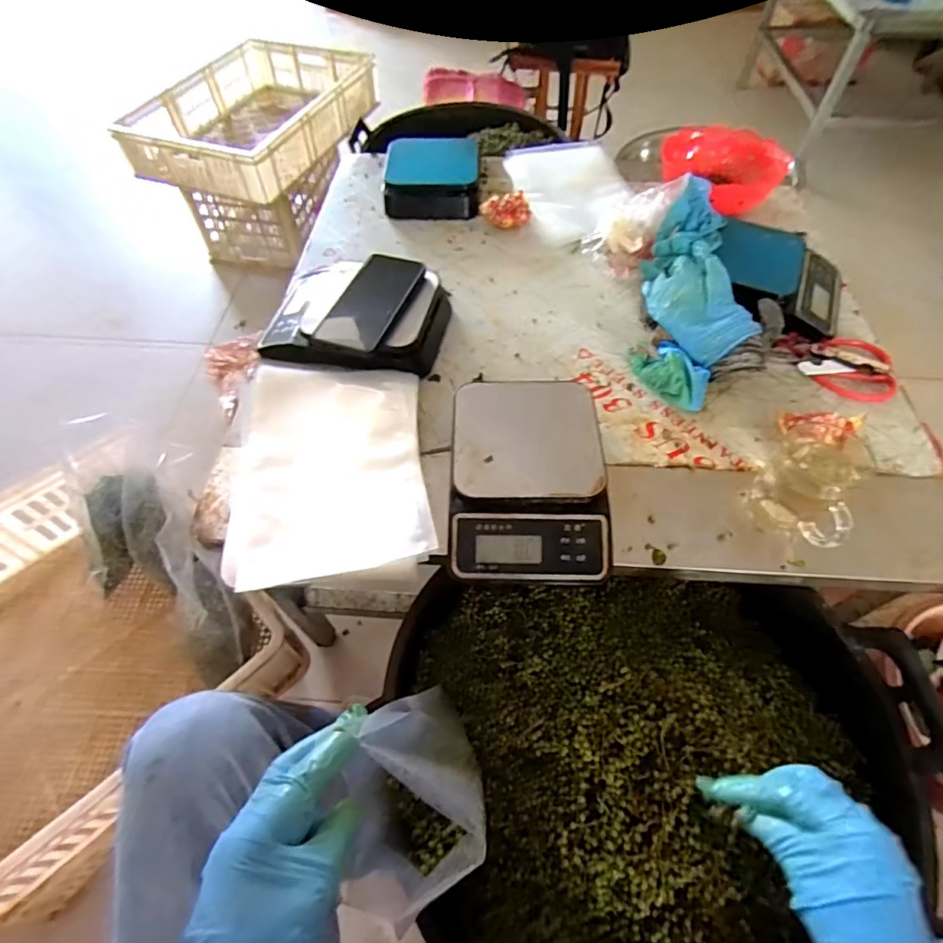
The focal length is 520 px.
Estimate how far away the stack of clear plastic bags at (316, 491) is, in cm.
53.6
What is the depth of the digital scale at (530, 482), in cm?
51.5
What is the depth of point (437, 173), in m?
0.813
